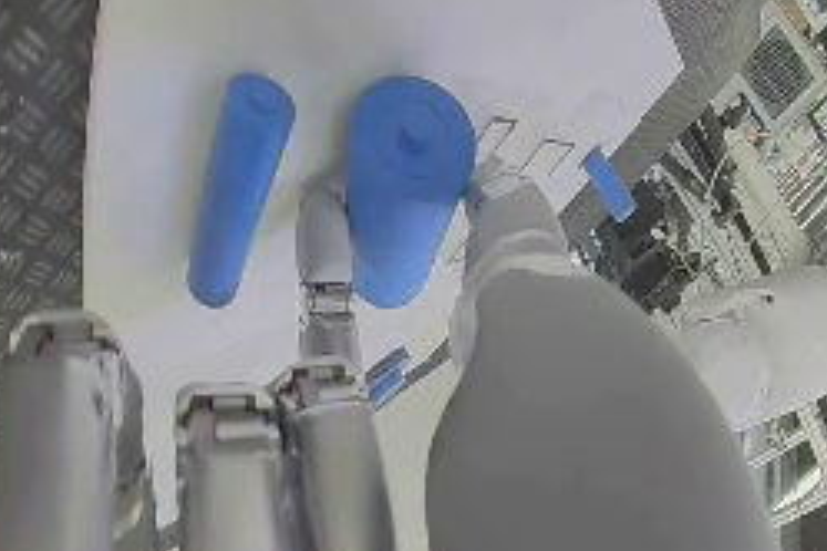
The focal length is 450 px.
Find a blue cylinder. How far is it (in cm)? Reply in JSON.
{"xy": [254, 117], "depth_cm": 7.7}
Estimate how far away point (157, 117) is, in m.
0.077
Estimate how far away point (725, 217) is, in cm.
68.9
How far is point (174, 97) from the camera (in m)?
0.077
